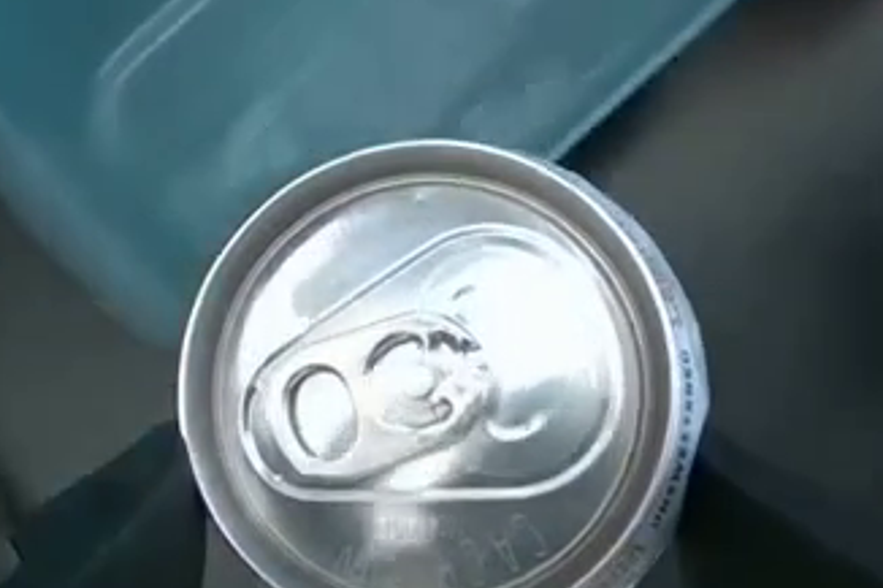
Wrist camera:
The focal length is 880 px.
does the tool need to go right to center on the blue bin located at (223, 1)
Nope
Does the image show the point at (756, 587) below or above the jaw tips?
Below
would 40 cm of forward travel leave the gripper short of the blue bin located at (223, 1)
Nope
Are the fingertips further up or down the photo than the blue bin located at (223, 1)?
Down
